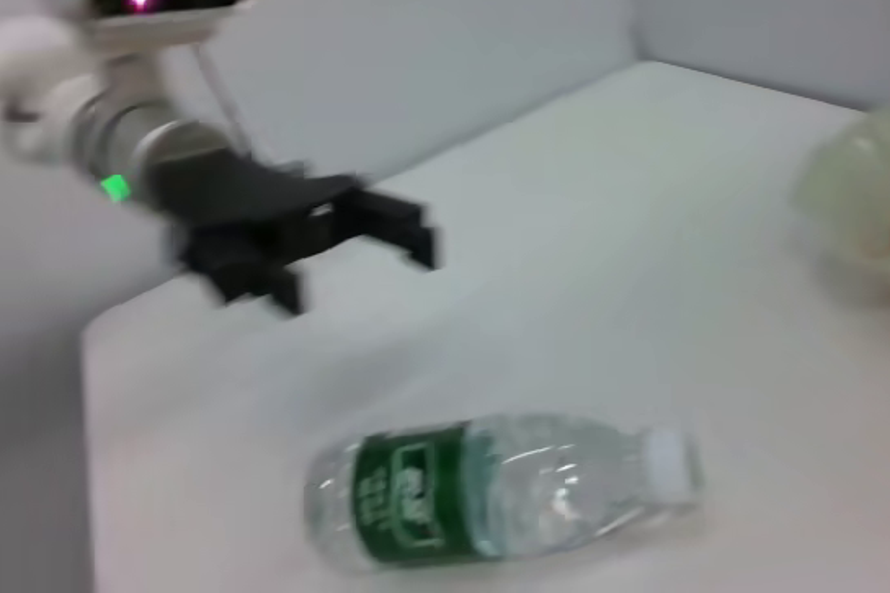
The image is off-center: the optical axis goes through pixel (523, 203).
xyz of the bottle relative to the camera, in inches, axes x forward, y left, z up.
16.6, 0.5, -4.7
